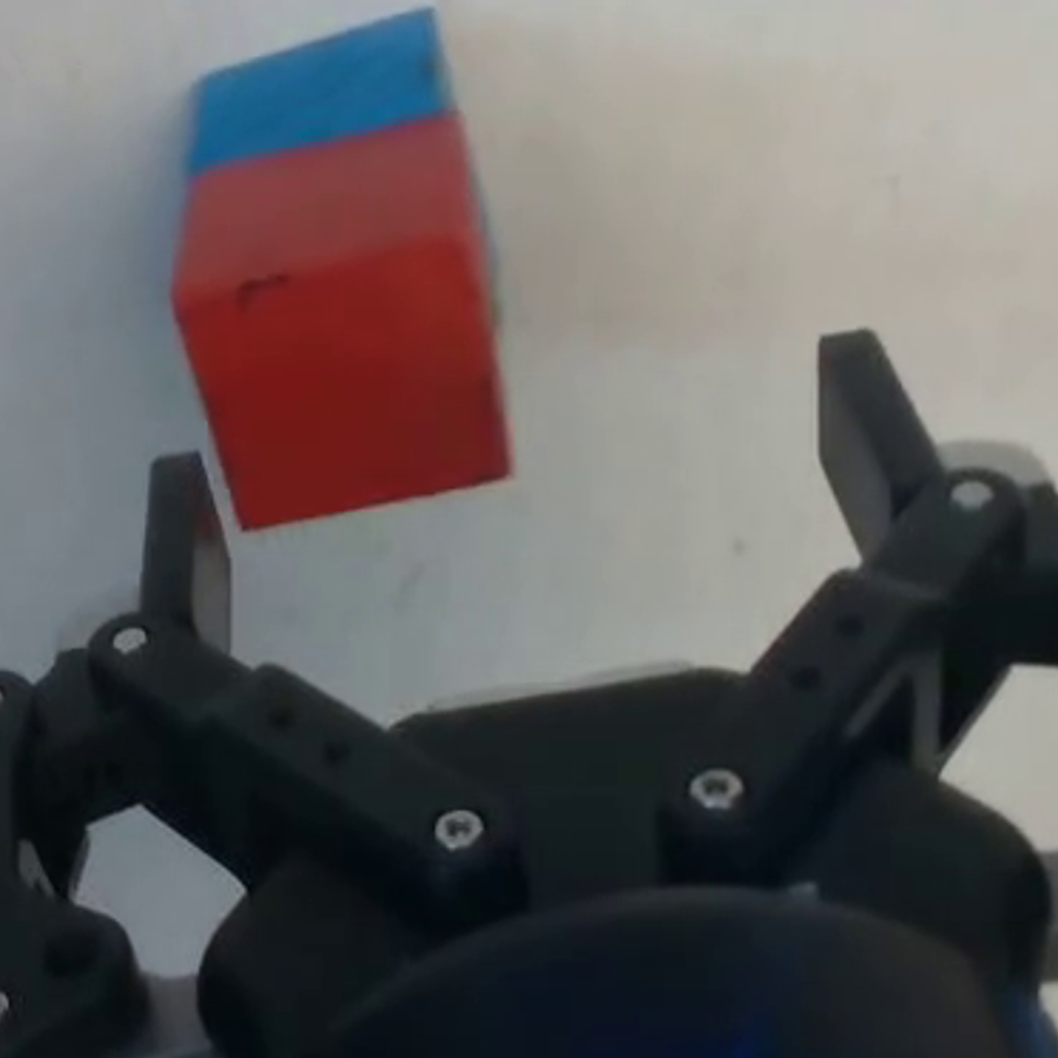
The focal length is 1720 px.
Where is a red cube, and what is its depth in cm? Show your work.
Position in the image: (342, 319)
Opposite edges: (304, 147), (381, 502)
Apparent size = √((381 - 304)² + (502 - 147)²) = 363 px
Physical size ≈ 6.5 cm
Distance = focal length × physical size / apparent size = 1720 × 6.5 / 363 = 30.8 cm
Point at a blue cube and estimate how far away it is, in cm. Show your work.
Position in the image: (325, 89)
Opposite edges: (191, 129), (440, 60)
Apparent size = √((440 - 191)² + (129 - 60)²) = 258 px
Physical size ≈ 4.9 cm
Distance = focal length × physical size / apparent size = 1720 × 4.9 / 258 = 32.7 cm
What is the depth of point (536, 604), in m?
0.437
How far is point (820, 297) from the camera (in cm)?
38.2
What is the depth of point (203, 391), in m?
0.291
